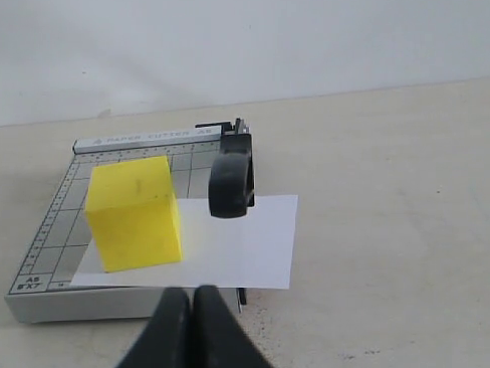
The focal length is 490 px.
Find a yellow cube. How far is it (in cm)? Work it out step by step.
Pixel: (131, 202)
Edge pixels: (124, 162), (140, 267)
Apparent size = √((140 - 124)² + (267 - 162)²) = 106 px
Real size ≈ 8.2 cm
Distance = focal length · real size / apparent size = 490 · 8.2 / 106 = 37.9 cm
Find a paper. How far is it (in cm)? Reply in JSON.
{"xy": [245, 250], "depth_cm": 37.5}
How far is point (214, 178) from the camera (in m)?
0.233
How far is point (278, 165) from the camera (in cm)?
52.8
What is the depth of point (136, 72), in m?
0.646
